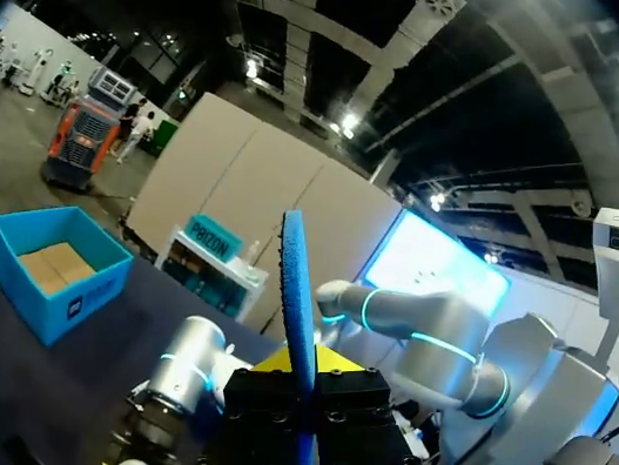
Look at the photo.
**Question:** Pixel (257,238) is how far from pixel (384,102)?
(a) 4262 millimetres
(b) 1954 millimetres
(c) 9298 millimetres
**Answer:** a

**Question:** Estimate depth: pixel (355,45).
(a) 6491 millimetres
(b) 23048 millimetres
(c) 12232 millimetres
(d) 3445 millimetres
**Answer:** d

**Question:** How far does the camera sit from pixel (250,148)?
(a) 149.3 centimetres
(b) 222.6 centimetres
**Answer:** b

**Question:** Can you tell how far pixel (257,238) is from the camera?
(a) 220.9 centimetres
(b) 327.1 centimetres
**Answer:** a

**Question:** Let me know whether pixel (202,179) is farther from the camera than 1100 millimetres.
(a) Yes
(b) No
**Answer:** a

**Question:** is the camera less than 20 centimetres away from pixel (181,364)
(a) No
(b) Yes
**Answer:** a

